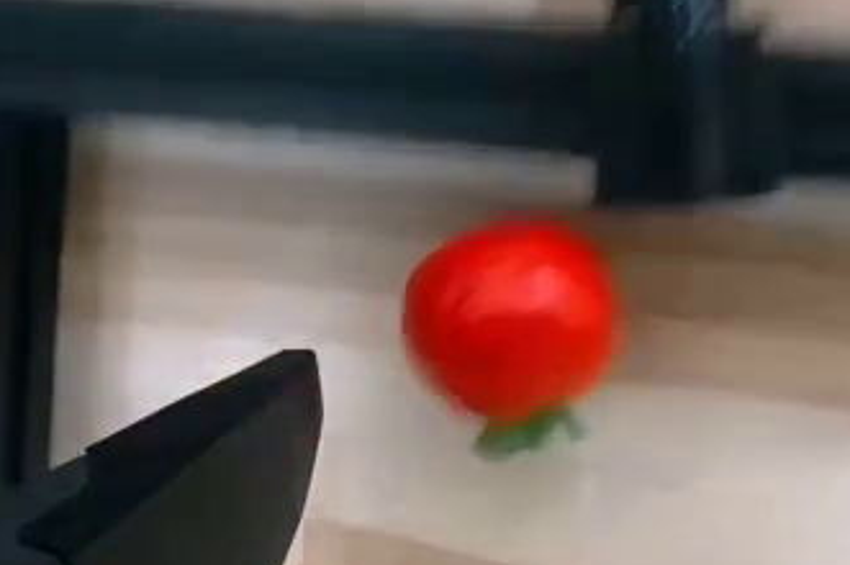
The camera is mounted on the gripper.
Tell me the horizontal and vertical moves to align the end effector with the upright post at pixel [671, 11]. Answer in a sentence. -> Lining up the fingers on the upright post at pixel [671, 11] means moving them 0.3 in to the right and 1.9 in up.
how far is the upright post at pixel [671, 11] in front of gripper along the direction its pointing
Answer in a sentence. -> Looking down the gripper's axis, the fingertips are behind the upright post at pixel [671, 11] by 0.7 in.
